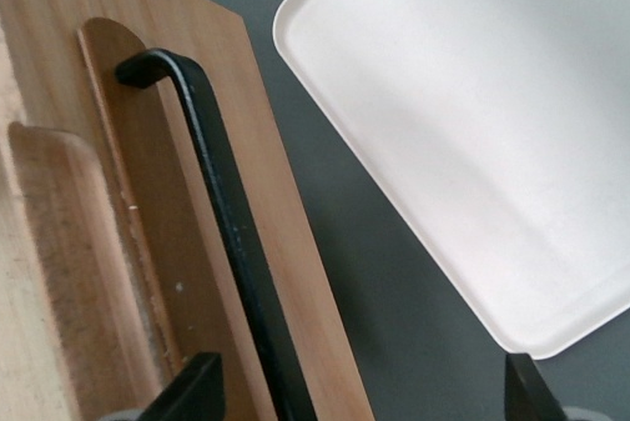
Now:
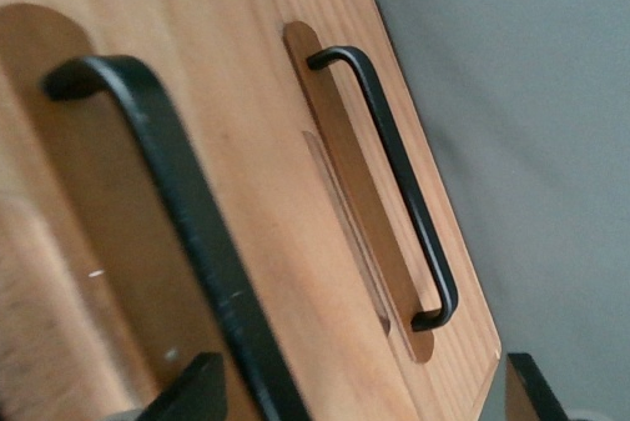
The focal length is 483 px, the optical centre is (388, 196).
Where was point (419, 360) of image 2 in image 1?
out of view
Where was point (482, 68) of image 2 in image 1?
hidden
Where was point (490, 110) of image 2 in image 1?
hidden
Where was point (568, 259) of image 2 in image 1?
hidden
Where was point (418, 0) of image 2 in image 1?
hidden
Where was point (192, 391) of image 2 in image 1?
on the gripper
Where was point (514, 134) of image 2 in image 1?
hidden
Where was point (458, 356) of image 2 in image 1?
out of view
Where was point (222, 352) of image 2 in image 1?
on the gripper
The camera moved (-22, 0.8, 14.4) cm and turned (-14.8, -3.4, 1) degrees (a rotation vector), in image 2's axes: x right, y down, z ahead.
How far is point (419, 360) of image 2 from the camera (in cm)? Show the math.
Same point in image 1: out of view, so can't triangulate
Depth ≈ 29.3 cm
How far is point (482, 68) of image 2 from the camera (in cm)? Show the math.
Same point in image 1: hidden, so can't triangulate
Depth ≈ 36.2 cm
